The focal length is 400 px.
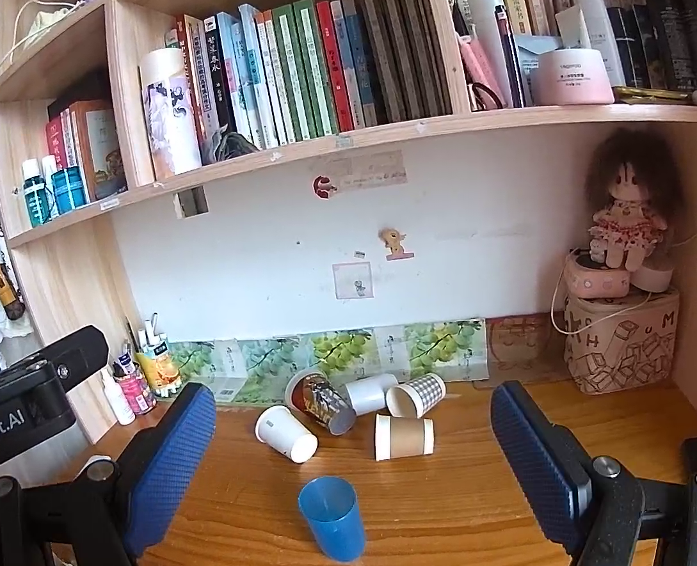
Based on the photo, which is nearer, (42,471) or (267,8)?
(267,8)

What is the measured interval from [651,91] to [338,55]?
1.300 feet

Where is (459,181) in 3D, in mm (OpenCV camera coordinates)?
(191, -173, 644)

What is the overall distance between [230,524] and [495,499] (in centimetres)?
36.7

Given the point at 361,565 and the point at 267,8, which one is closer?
the point at 361,565

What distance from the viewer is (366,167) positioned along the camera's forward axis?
26.38 inches

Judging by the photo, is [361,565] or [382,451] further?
[382,451]

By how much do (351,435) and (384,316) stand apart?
9.43 inches

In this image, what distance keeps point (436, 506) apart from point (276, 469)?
0.264 meters

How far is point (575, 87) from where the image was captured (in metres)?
0.292

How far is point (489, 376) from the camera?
2.306ft

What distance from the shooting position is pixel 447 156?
2.077 feet

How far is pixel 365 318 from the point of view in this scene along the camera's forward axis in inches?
30.24

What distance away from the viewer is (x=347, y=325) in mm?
781

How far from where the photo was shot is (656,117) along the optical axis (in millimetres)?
284

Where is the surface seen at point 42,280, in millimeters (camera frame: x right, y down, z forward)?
(-609, -3, 612)

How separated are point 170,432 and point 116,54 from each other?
50.5 centimetres

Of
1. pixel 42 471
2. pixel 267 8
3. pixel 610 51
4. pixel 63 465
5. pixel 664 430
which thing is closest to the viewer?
pixel 610 51

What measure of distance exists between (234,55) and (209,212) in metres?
0.351

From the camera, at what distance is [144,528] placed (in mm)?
67

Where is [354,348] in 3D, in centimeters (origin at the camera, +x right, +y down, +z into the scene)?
(1.2, 13.3, 79.4)

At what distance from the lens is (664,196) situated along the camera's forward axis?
0.466 metres

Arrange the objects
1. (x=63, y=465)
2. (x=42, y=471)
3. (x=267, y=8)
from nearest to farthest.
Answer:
(x=267, y=8), (x=42, y=471), (x=63, y=465)
